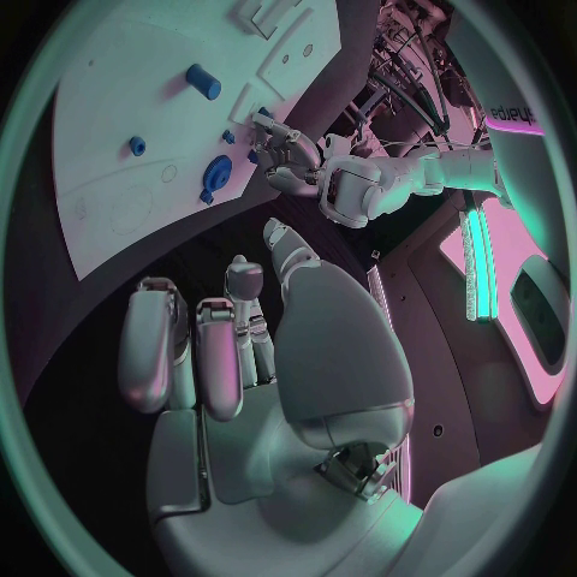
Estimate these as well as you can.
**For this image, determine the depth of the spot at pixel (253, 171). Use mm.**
366

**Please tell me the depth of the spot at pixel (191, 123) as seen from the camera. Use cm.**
13.2

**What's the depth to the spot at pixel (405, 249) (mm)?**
2090

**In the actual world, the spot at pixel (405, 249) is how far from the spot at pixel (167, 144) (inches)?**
112.2

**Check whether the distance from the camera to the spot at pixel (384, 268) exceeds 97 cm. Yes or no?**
yes

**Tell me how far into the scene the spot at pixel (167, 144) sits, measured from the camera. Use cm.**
12.5

